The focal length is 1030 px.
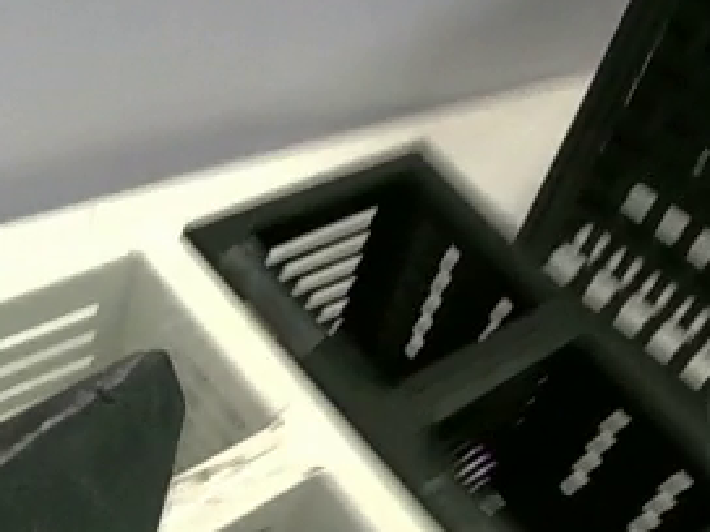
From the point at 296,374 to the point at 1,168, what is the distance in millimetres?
247

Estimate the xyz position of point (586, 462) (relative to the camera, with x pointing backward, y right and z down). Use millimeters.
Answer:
(-363, 84, 71)

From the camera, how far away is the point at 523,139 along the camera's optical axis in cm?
64.3

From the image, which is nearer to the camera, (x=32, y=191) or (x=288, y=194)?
(x=288, y=194)

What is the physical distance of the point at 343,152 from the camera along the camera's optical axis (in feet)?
1.953

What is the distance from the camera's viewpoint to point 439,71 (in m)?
0.632

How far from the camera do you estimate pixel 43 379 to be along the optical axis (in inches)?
13.45

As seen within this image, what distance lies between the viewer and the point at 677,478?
33.1 centimetres

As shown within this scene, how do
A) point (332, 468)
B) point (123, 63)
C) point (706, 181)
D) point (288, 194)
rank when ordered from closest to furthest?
point (332, 468), point (288, 194), point (706, 181), point (123, 63)

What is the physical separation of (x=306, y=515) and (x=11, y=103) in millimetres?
264

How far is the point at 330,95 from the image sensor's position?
589 millimetres

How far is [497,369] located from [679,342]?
209mm

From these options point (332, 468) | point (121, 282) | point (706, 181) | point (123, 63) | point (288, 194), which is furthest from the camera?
point (123, 63)

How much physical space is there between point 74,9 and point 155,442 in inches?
13.69

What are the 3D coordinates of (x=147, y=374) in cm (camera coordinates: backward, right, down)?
(-14.5, -2.8, 1.5)

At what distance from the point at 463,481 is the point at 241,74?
0.304 m

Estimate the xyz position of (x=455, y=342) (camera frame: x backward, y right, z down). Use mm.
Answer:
(-399, 40, 30)

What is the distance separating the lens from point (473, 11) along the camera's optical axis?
610mm

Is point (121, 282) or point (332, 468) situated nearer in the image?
point (332, 468)

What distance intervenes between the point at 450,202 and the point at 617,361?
8.6cm

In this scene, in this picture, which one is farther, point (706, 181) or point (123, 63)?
point (123, 63)

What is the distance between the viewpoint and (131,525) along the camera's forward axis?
13.8 cm

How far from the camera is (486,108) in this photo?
25.90 inches
